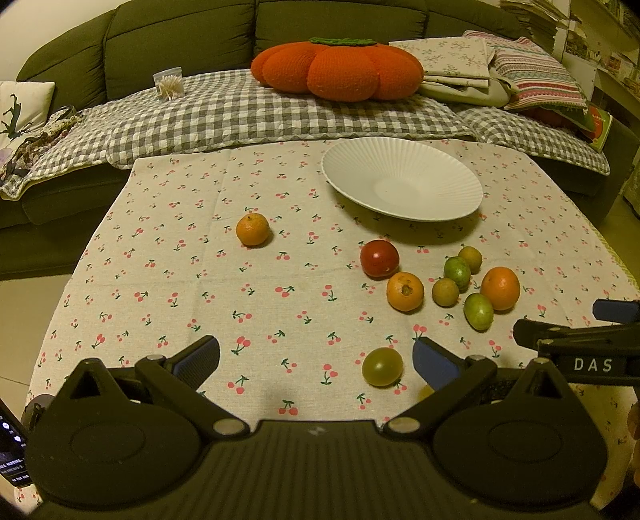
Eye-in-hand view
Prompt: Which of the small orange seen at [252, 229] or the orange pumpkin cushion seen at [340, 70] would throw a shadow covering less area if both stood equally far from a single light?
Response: the small orange

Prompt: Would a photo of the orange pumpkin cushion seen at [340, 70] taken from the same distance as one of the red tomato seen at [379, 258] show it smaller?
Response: no

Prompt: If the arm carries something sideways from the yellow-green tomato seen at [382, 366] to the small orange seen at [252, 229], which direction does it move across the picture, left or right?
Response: left

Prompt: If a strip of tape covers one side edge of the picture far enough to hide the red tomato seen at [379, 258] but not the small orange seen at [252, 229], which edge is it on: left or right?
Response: right

